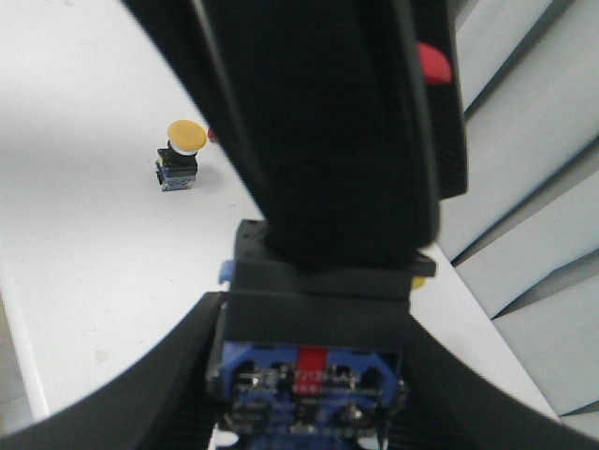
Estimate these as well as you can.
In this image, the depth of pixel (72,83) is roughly 0.532 meters.
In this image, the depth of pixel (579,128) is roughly 0.443 meters.
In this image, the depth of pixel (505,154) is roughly 0.508 meters.
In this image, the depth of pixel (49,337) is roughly 0.377 meters.
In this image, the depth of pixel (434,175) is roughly 0.074 meters.
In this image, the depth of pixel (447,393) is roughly 0.071 meters.
